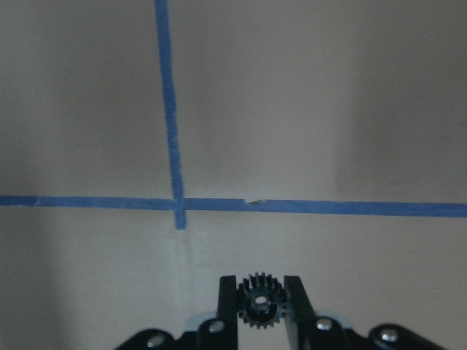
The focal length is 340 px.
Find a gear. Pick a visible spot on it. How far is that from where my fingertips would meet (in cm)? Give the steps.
Where the fingertips would meet: at (259, 297), depth ≈ 16.0 cm
Gear: at (261, 295), depth ≈ 14.1 cm
Forward = object depth - fingertip depth = 14.1 - 16.0 = -1.9 cm
Right of the fingertips ≈ -0.1 cm
Down from the fingertips ≈ -0.7 cm
Total distance = √(forward² + right² + down²) = √((-1.9)² + (-0.1)² + (-0.7)²) = 2.0 cm
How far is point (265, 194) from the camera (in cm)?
25.8
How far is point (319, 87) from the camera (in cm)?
23.3
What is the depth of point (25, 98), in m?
0.290
